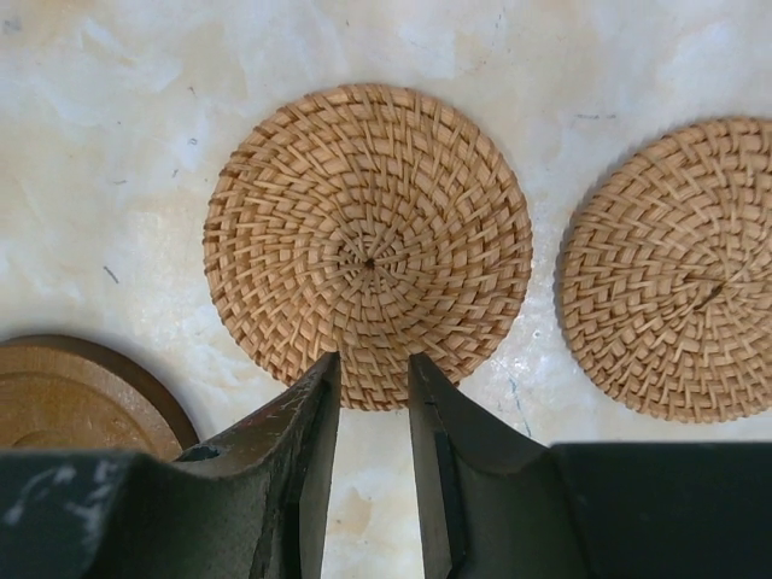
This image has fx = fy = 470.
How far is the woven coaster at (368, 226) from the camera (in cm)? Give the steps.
Actual span: about 10.6 cm
Edges: (215, 187), (520, 301)
Span in pixels = sqrt((520 - 215)^2 + (301 - 187)^2) = 326 px
Distance = focal length * actual span / span in pixels = 470 * 10.6 / 326 = 15.3 cm
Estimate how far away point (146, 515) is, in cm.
3.3
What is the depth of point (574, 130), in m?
0.146
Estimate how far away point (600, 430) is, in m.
0.169
